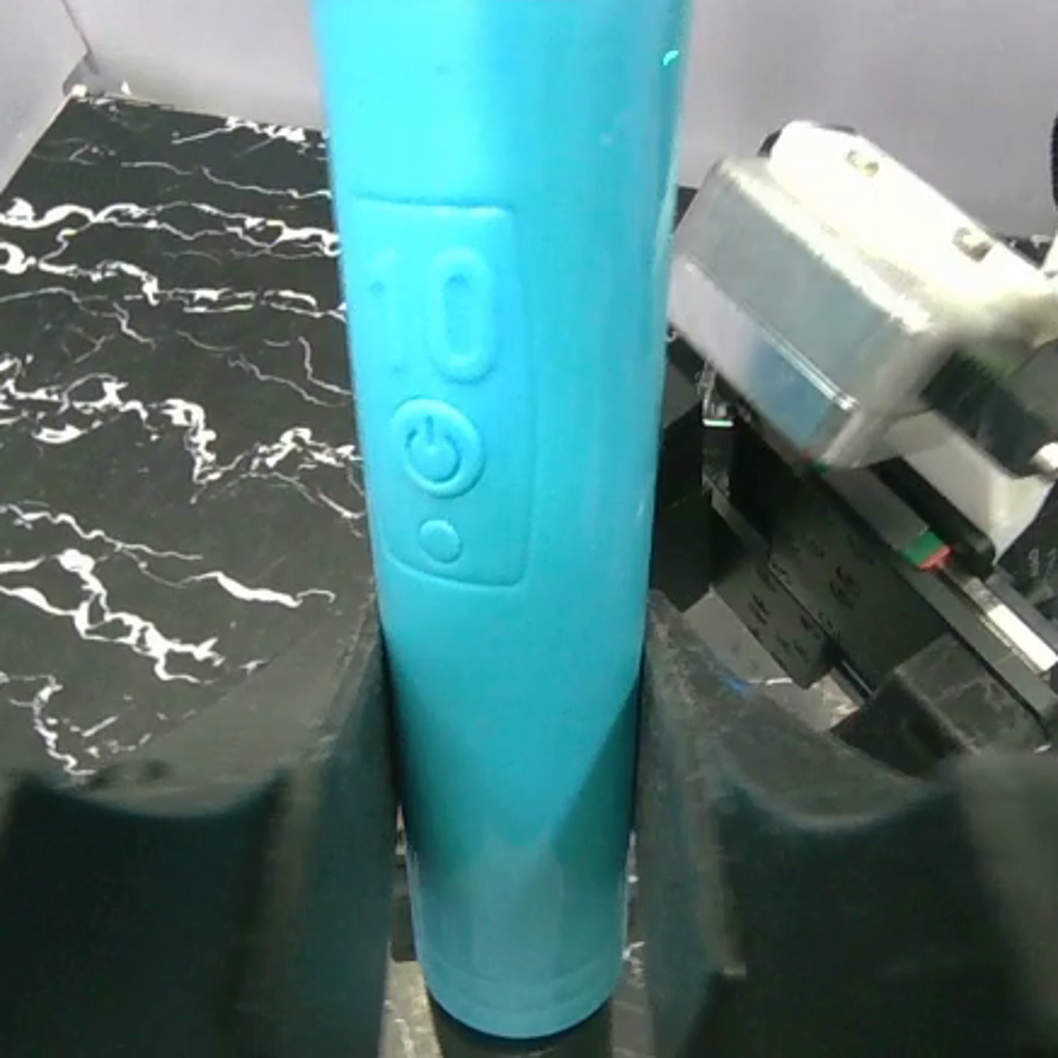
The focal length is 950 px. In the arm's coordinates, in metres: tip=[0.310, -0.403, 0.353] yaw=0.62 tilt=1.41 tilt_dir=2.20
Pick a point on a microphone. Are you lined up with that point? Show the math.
Microphone: at (502, 502)
Going straight down, the gripper lands at: (519, 600)
Error right in the picture ≈ 0.000 m
Error up in the picture ≈ -0.014 m, ignoring height (the point only appears above the landing spot because of the viewpoint)
Picture right, in the arm's axes = (cos(yaw), sin(yaw)) = (cos(0.62), sin(0.62)) = (0.814, 0.581)
Picture up, in the arm's axes = (-sin(yaw), cos(yaw)) = (-0.581, 0.814)
Move = error right × picture right + error up × picture up = 0.000 × (0.814, 0.581) + (-0.014) × (-0.581, 0.814) = (0.008, -0.011) m
Goal = tip + move = (0.310, -0.403) + (0.008, -0.011) = (0.318, -0.414) m
Length of the move = √(0.008² + (-0.011)²) = 0.014 m
Lined up (within 0.02 m)? 0.014 < 0.02, so yes
